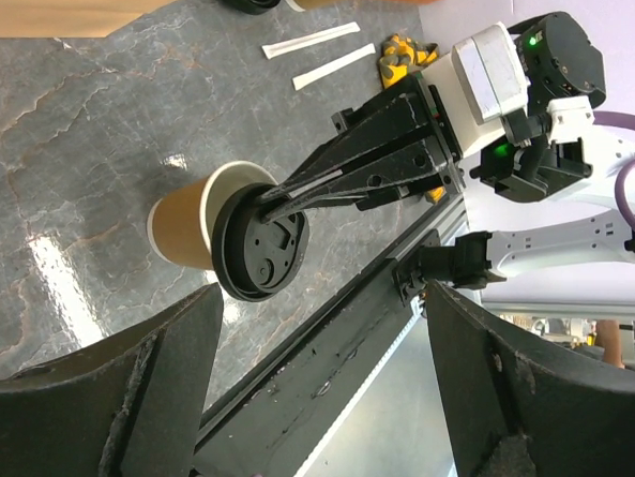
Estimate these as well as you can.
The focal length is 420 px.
Operator: Kindly provide the distance between the spot at (25,102) and the spot at (540,371).
A: 23.6 cm
B: 47.6 cm
C: 33.5 cm
Robot: C
Operator: depth from camera for the spot at (535,143)
A: 49.2 cm
B: 32.4 cm
Robot: B
Operator: Give me the range from the camera to the spot at (299,250).
A: 71.6 cm
B: 33.1 cm
C: 154.7 cm
D: 334.3 cm
Robot: B
Operator: The spot at (266,347) — depth?
A: 63.1 cm
B: 44.7 cm
Robot: B
Operator: Range to the spot at (334,341)?
A: 90.1 cm
B: 54.1 cm
Robot: B
